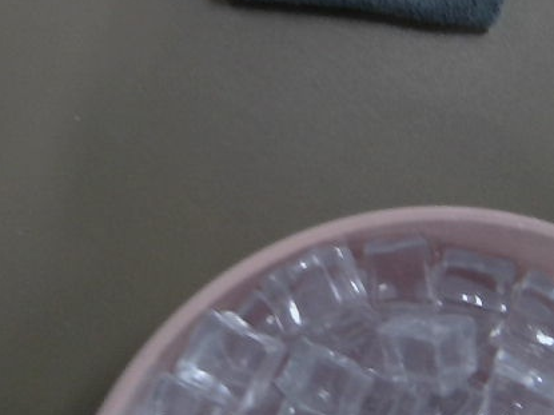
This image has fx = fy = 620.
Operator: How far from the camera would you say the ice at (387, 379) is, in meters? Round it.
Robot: 0.21
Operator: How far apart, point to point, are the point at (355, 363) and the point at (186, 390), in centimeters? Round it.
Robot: 6
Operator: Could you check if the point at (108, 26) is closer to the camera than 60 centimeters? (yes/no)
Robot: yes
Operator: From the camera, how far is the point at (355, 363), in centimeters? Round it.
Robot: 21
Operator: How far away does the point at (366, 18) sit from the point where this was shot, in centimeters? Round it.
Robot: 27
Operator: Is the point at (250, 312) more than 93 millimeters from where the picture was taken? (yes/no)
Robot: yes
